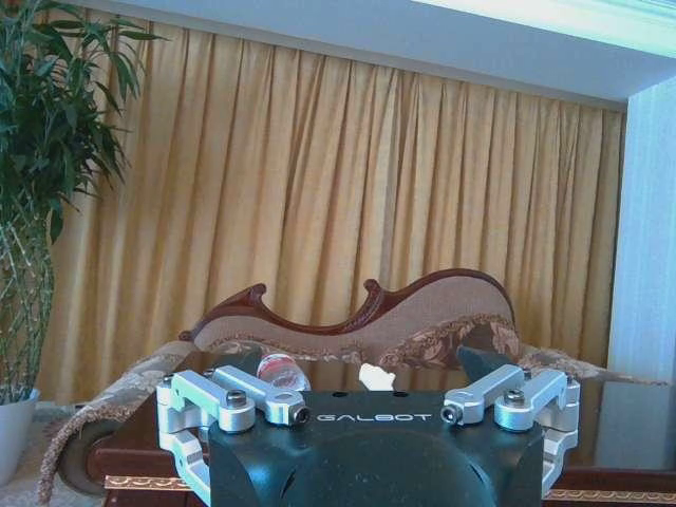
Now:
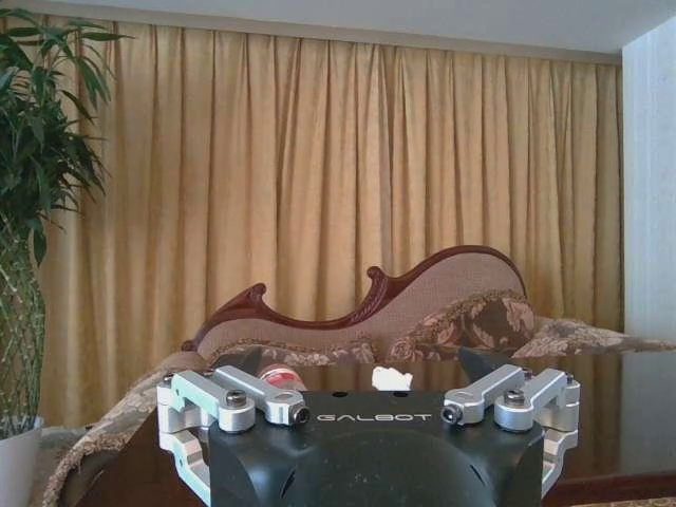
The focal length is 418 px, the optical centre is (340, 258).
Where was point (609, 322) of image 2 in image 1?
[595, 359]
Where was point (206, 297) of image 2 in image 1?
[207, 291]
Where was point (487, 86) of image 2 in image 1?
[498, 118]
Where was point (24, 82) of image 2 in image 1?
[62, 71]
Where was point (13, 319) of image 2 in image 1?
[23, 292]
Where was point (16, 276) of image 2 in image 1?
[31, 251]
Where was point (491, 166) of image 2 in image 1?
[494, 195]
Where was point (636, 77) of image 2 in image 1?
[639, 126]
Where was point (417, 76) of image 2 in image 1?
[432, 103]
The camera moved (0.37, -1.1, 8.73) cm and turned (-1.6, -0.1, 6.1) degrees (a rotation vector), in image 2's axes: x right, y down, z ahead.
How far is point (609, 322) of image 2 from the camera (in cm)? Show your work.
In image 1: (595, 359)
Lens distortion: small
Without the rotation = (595, 359) rotated by (1.6, 0.1, -6.1) degrees = (603, 319)
Parallax in x = 603 − 609 = -6 px, too small to triangulate
Estimated depth ≈ 290.4 cm
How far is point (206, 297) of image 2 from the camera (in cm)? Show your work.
In image 1: (207, 291)
Lens distortion: small
Without the rotation = (207, 291) rotated by (1.6, 0.1, -6.1) degrees = (212, 293)
Parallax in x = 212 − 206 = 6 px, too small to triangulate
Estimated depth ≈ 243.4 cm
